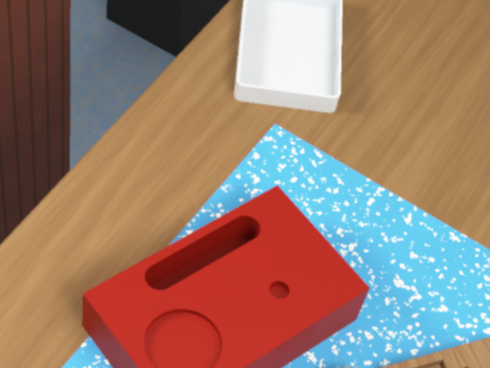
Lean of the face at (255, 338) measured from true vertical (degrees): 90 degrees
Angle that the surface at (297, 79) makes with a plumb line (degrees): 90 degrees
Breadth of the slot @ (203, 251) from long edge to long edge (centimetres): 2 cm
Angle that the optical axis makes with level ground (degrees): 53 degrees
